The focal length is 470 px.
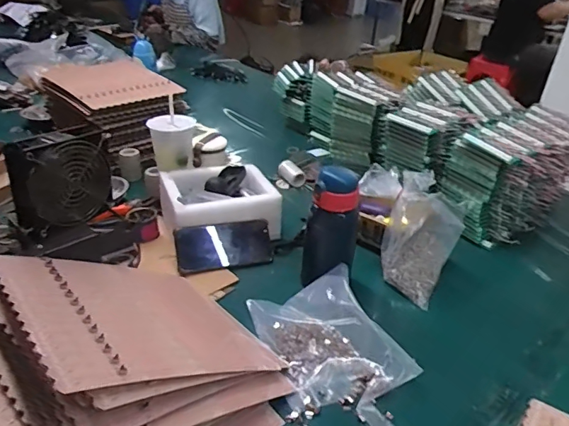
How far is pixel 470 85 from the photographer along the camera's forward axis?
108.4 cm

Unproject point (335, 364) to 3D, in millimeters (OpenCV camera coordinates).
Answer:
(68, 203, 624)

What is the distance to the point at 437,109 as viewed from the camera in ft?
3.32

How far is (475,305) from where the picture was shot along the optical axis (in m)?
0.96

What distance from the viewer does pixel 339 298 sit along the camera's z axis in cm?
67.8

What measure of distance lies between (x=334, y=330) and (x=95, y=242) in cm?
35.4

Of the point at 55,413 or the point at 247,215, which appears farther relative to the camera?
the point at 247,215

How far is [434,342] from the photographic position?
955mm

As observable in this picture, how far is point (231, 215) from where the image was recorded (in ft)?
2.67

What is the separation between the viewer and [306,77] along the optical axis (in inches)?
52.64

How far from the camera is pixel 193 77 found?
6.383 feet

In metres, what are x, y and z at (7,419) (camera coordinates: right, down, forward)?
(-0.252, 0.188, 0.430)

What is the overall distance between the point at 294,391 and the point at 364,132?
625mm

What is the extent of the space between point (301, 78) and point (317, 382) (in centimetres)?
95.9

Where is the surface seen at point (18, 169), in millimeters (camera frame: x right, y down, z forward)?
(-310, -51, 549)

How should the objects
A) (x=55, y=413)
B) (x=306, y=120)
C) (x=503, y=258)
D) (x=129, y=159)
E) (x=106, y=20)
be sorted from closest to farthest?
(x=55, y=413) < (x=503, y=258) < (x=129, y=159) < (x=306, y=120) < (x=106, y=20)

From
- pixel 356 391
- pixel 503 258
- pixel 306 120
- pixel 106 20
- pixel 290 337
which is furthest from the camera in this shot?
pixel 106 20

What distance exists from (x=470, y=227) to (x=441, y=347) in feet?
0.84

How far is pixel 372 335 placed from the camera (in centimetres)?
62.9

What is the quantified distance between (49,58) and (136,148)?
0.95 metres

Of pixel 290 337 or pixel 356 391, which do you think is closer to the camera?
pixel 356 391

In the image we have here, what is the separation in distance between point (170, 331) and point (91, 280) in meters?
0.14

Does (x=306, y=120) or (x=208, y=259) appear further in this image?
(x=306, y=120)
